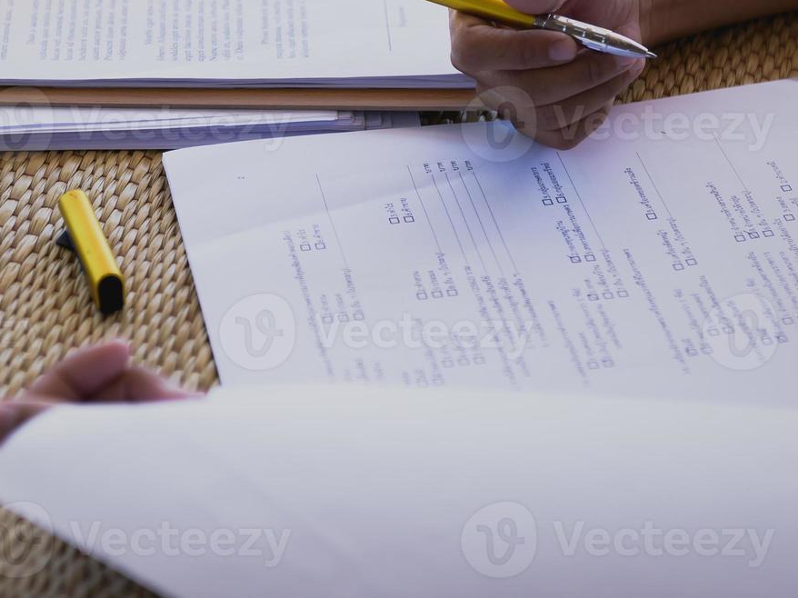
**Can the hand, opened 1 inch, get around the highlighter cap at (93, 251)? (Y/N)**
Y.

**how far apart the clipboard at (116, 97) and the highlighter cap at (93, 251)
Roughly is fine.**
Roughly 4 inches.

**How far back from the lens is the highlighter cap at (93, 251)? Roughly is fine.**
Roughly 22 inches.

